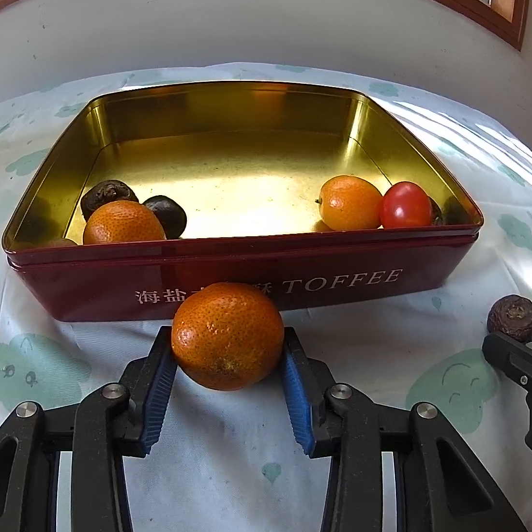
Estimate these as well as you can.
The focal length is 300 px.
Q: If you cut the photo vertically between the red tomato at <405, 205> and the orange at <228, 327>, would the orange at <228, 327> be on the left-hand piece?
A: yes
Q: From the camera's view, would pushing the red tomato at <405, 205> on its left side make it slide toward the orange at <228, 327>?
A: no
